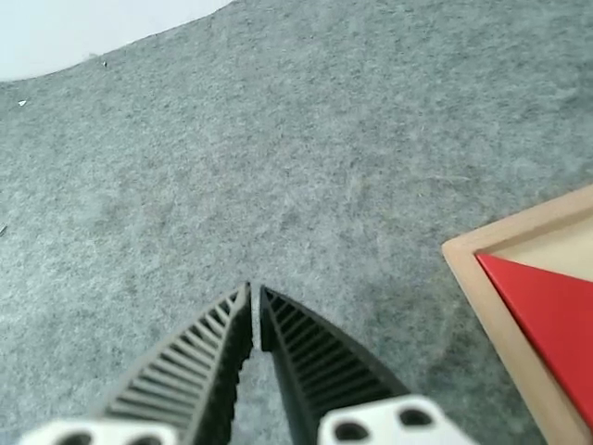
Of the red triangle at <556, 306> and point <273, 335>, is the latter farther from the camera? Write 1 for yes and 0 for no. 0
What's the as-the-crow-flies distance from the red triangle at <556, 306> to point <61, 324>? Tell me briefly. Estimated: 25.4 centimetres.
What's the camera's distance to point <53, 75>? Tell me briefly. It's 44.1 centimetres away.
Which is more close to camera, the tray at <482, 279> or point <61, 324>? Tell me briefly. The tray at <482, 279> is closer.
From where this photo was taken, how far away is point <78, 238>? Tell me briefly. It's roughly 28.6 centimetres from the lens.
